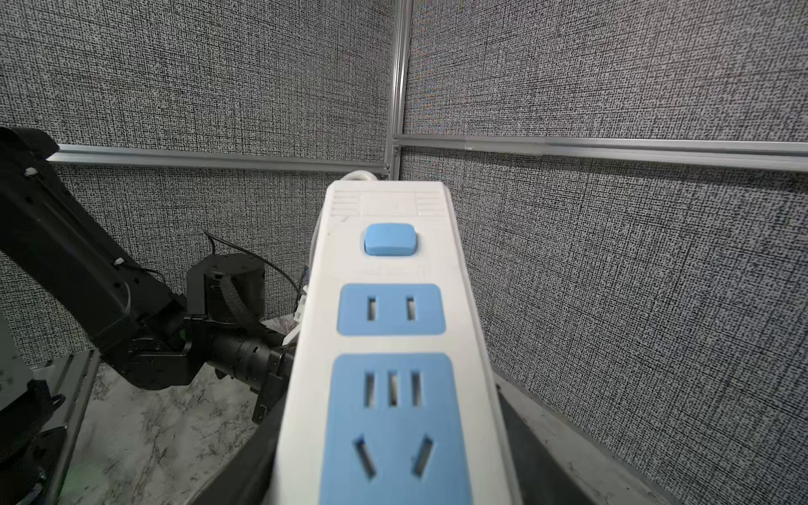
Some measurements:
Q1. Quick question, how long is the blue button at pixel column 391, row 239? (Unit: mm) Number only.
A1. 20

